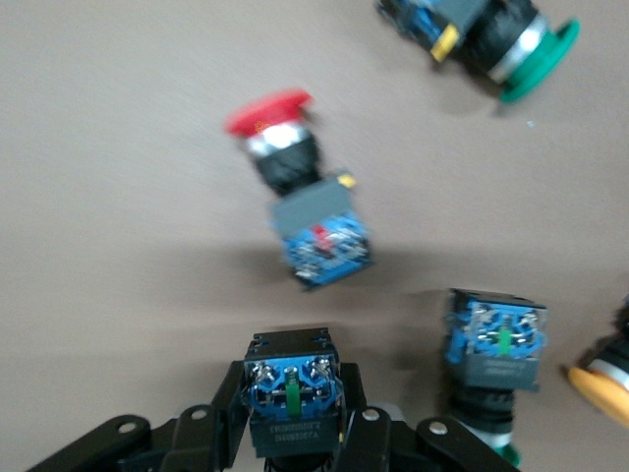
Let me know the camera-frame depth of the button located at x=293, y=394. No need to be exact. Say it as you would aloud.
thirteen centimetres
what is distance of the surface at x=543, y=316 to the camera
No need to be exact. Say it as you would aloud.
seventeen centimetres
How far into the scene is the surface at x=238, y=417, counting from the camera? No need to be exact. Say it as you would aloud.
fourteen centimetres
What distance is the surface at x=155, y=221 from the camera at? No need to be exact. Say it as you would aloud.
eighteen centimetres
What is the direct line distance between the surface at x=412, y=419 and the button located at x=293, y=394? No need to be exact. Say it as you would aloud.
nine centimetres
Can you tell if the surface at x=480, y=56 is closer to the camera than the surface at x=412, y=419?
yes
